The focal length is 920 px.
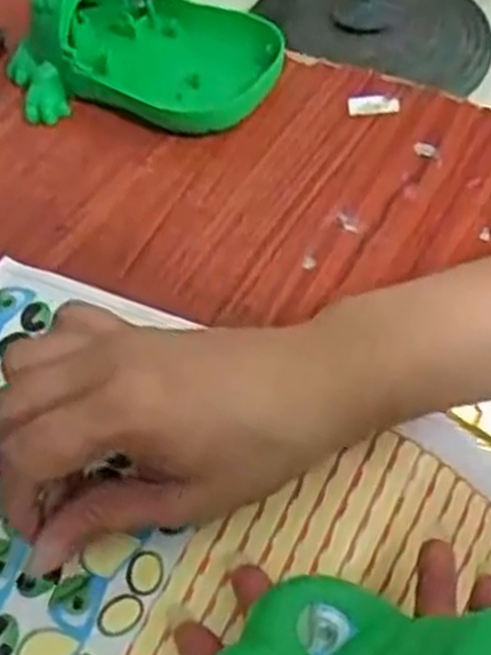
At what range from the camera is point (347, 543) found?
1.047 ft

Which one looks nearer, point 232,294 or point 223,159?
point 232,294

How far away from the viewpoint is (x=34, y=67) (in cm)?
48.8

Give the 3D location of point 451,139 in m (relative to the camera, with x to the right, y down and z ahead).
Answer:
(0.099, -0.090, 0.448)

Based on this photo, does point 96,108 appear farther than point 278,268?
Yes

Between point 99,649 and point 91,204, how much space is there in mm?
210

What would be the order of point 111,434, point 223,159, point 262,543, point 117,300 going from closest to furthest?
1. point 111,434
2. point 262,543
3. point 117,300
4. point 223,159

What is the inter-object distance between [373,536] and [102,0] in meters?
0.348

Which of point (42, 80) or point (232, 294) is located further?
point (42, 80)

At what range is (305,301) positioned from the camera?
0.393 m

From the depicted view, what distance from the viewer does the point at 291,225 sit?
16.39 inches

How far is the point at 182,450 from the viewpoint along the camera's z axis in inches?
11.21

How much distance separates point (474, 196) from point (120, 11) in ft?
0.753

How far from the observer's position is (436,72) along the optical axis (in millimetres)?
1413

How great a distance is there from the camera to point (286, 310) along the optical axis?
0.390 metres

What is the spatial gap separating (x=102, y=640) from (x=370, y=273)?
0.192 metres

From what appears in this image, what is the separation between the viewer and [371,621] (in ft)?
0.898

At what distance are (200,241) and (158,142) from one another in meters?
0.072

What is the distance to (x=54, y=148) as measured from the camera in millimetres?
465

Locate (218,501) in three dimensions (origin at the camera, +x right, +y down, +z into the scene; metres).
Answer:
(-0.009, 0.058, 0.303)

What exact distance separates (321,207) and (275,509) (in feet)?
0.509

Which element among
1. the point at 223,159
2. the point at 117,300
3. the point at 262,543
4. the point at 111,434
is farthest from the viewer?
the point at 223,159

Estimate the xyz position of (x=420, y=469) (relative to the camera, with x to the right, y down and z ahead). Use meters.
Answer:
(0.065, 0.053, 0.340)
